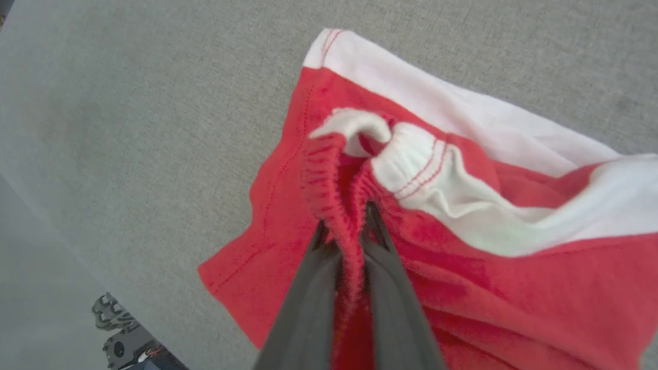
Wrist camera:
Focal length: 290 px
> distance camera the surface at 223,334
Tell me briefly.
Around 18.8 centimetres.
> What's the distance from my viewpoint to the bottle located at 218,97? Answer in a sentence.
I can't answer that: there isn't a bottle in the photo.
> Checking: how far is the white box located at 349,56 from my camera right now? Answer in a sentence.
No white box in view, so I can't say.
